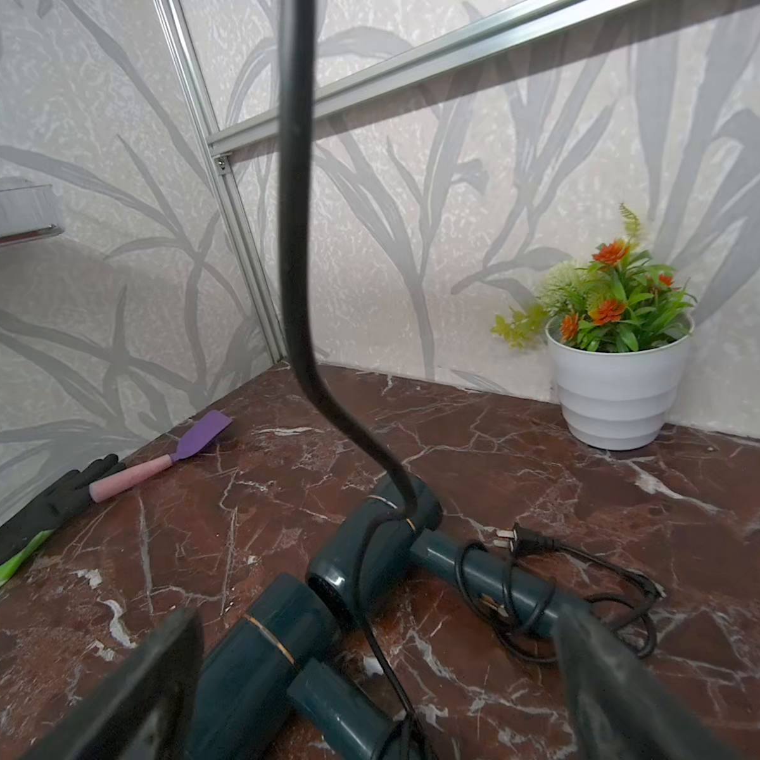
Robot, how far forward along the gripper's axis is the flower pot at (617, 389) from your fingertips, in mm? It's 298 millimeters.
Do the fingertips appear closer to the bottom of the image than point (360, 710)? No.
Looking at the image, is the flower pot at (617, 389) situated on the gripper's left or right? Should be right.
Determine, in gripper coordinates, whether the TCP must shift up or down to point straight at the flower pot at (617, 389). Move down.
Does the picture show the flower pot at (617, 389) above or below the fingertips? The flower pot at (617, 389) appears above the fingertips in the picture.
